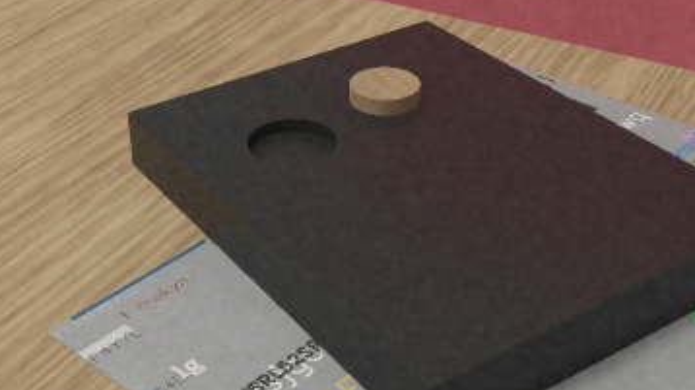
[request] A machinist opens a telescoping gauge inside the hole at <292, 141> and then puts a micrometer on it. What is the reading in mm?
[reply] ~34 mm
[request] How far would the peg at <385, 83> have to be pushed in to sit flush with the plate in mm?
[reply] ~7 mm
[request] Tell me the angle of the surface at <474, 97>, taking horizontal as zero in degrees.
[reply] ~0 deg
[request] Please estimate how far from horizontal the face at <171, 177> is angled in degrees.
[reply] ~90 deg
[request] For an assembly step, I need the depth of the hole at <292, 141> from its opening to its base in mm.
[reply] ~6 mm
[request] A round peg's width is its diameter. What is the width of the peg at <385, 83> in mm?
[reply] ~28 mm
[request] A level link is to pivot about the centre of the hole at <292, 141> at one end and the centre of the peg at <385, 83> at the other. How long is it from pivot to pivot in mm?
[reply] ~48 mm
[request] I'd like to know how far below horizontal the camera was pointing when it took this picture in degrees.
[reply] ~33 deg
